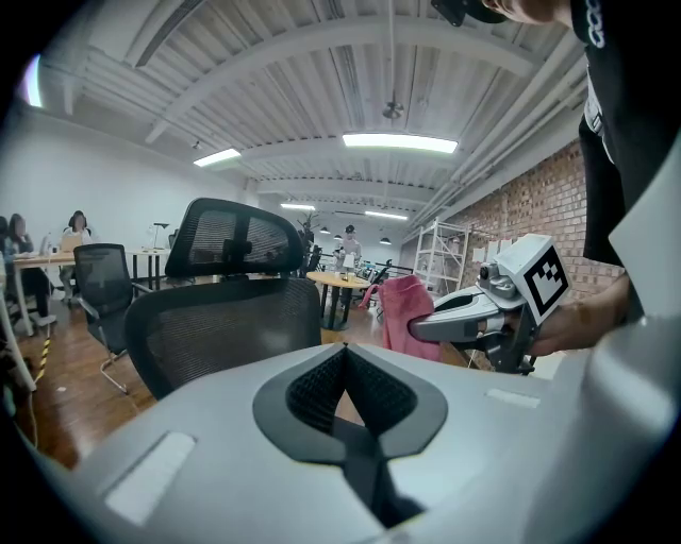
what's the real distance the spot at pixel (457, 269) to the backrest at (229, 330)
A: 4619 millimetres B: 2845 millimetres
B
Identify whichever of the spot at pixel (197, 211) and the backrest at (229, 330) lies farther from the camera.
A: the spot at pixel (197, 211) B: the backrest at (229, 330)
B
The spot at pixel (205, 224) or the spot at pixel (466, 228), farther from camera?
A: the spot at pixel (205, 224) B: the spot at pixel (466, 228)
B
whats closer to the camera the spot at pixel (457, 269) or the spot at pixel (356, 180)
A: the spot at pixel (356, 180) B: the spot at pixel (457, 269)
B
